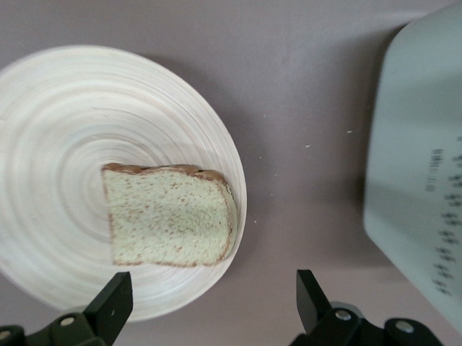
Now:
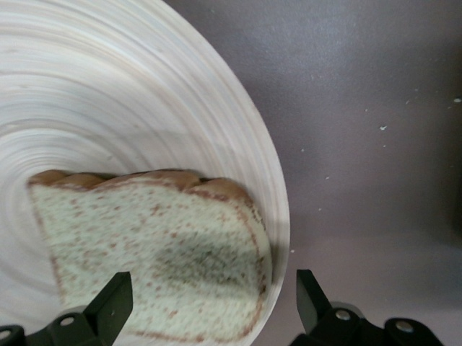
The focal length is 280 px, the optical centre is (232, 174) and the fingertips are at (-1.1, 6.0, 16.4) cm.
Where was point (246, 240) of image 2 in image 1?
[222, 202]
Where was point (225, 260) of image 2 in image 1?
[210, 214]
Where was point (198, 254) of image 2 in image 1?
[195, 211]
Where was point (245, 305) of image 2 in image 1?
[221, 241]
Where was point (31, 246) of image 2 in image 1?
[94, 210]
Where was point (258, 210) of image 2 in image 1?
[230, 188]
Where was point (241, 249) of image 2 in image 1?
[219, 207]
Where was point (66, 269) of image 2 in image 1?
[117, 221]
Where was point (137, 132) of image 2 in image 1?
[164, 143]
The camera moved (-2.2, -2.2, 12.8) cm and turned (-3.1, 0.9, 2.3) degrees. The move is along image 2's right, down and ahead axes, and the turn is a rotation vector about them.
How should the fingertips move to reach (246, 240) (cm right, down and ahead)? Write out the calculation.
In image 1: (222, 202)
Lens distortion: small
With the camera's turn undone = (222, 202) rotated by (3.1, -0.9, -2.3) degrees = (218, 187)
Shift in y = 187 − 240 = -53 px
Pixels from centre = 187 − 174 = 13 px
Depth = (focal length × move down − pixels from centre × move ahead) / shift = (280 × (-2.2) − 13 × 12.8) / (-53) = (-616 − 166.4) / (-53) = -782.4 / (-53) = 14.8 cm
Right of the camera = (x − centre x) × depth / focal length = (246 − 232) × 14.8 / 280 = 0.7 cm
Down from the camera = (y − centre y) × depth / focal length = (240 − 174) × 14.8 / 280 = 3.5 cm
Offset = (right, down, depth) − fingertips = (0.7, 3.5, 14.8) − (-1.1, 6.0, 16.4) = (1.8, -2.5, -1.6) cm
Between the fingers? no
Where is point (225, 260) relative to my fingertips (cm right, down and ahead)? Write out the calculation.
In image 1: (210, 214)
Lens distortion: small
With the camera's turn undone = (210, 214) rotated by (3.1, -0.9, -2.3) degrees = (207, 200)
Shift in y = 200 − 260 = -60 px
Pixels from centre = 200 − 174 = 26 px
Depth = (focal length × move down − pixels from centre × move ahead) / shift = (280 × (-2.2) − 26 × 12.8) / (-60) = (-616 − 332.8) / (-60) = -948.8 / (-60) = 15.8 cm
Right of the camera = (x − centre x) × depth / focal length = (225 − 232) × 15.8 / 280 = -0.4 cm
Down from the camera = (y − centre y) × depth / focal length = (260 − 174) × 15.8 / 280 = 4.9 cm
Offset = (right, down, depth) − fingertips = (-0.4, 4.9, 15.8) − (-1.1, 6.0, 16.4) = (0.7, -1.1, -0.6) cm
Between the fingers? maybe
